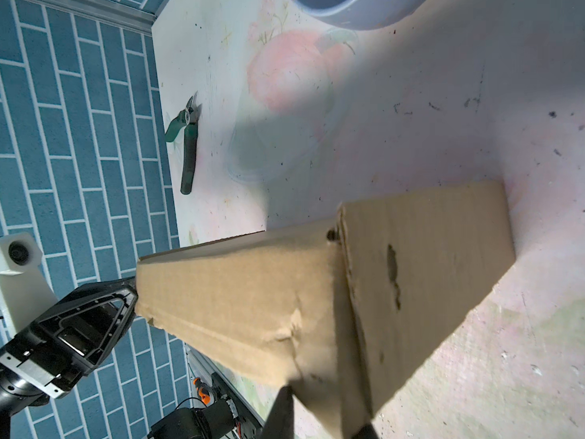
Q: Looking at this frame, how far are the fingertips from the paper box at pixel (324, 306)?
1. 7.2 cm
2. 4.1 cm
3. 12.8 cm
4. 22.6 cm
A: 2
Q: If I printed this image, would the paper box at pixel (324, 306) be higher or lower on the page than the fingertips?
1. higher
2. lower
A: 1
